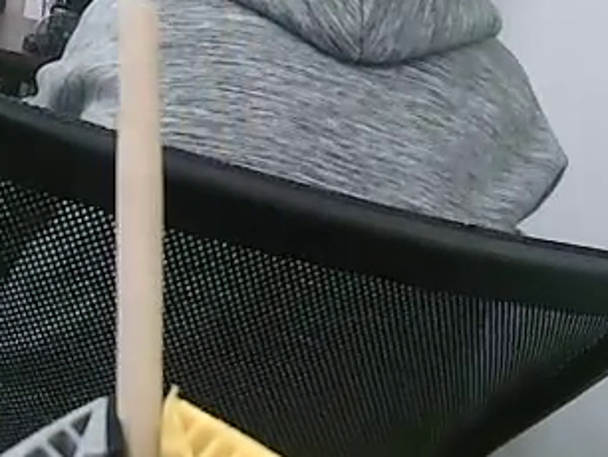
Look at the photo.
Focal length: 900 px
Q: How much is the distance from the spot at pixel (372,396) to the spot at pixel (12,86) (centimeters)?
A: about 73.4 cm
Q: From the camera, how far is the spot at pixel (304,293) (centimeters)?
A: about 47.9 cm
Q: Which one's nearer, the spot at pixel (12,86) or the spot at pixel (513,263)?
A: the spot at pixel (513,263)
